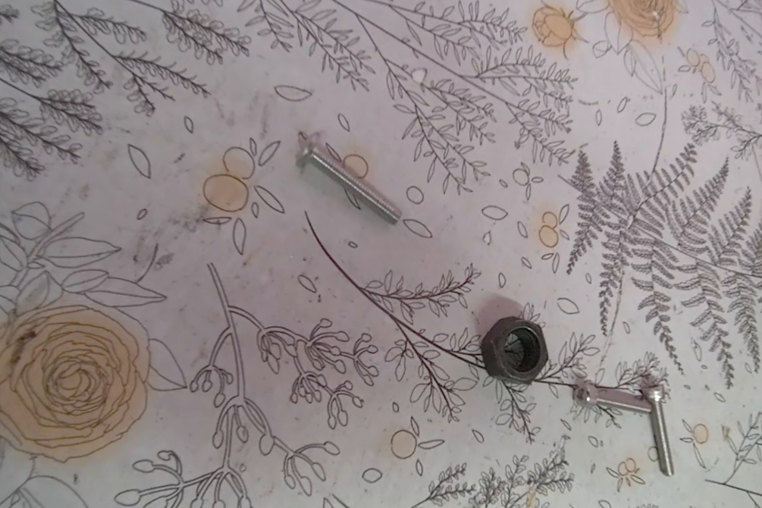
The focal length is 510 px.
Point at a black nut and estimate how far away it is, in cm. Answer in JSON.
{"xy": [511, 347], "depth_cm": 18.9}
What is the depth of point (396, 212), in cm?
17.5
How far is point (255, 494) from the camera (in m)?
0.15
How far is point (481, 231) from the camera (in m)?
0.19
